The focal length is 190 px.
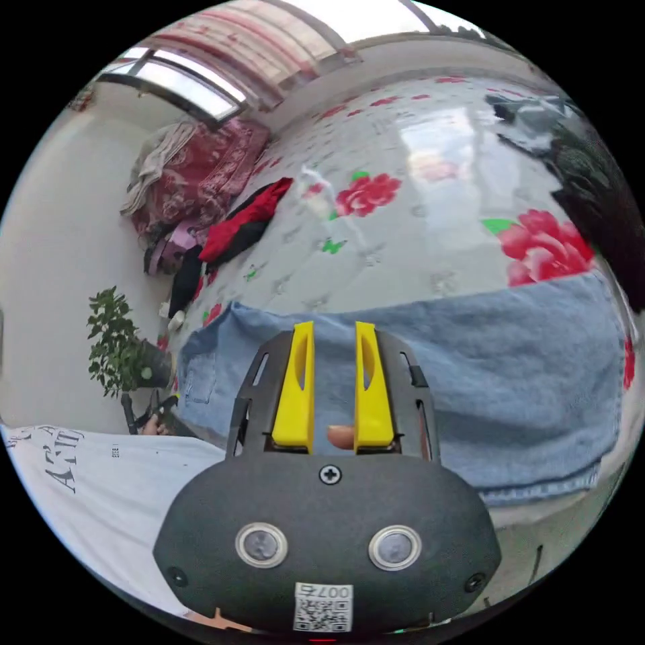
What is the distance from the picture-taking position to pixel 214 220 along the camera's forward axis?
2.512 ft

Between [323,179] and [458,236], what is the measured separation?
373 millimetres

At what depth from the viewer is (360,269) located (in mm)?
260

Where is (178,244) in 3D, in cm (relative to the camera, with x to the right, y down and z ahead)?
(-69.1, -40.3, 68.9)

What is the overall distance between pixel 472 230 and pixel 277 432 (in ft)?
0.95

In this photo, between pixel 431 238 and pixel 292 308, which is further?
pixel 292 308

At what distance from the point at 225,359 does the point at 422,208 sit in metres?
0.46

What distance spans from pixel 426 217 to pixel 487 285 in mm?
131

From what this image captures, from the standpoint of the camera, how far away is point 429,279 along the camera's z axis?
20.1 centimetres

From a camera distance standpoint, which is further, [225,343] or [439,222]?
[225,343]

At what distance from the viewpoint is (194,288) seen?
0.68m

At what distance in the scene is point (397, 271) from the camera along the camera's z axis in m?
0.23

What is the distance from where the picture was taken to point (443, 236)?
0.20m

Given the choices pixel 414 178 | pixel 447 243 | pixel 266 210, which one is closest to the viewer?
pixel 447 243

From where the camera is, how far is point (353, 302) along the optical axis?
25.3cm

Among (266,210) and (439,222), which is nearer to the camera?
(439,222)

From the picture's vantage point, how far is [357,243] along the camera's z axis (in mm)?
276

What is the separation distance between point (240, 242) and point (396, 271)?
451 mm

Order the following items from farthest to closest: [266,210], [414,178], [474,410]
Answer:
[266,210], [414,178], [474,410]

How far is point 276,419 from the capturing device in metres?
0.07

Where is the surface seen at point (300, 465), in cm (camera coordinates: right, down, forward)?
(-0.7, 3.9, 4.6)

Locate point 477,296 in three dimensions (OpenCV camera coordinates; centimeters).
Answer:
(16.6, -3.5, 16.3)

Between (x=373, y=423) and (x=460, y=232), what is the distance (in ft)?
0.84
